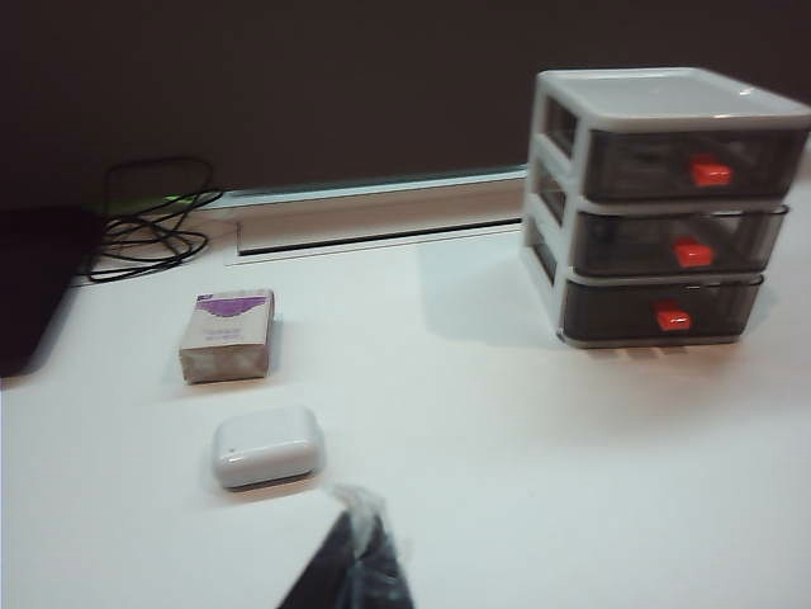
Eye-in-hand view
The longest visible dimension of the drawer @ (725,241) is 125 mm.
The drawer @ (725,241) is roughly 39 mm across.
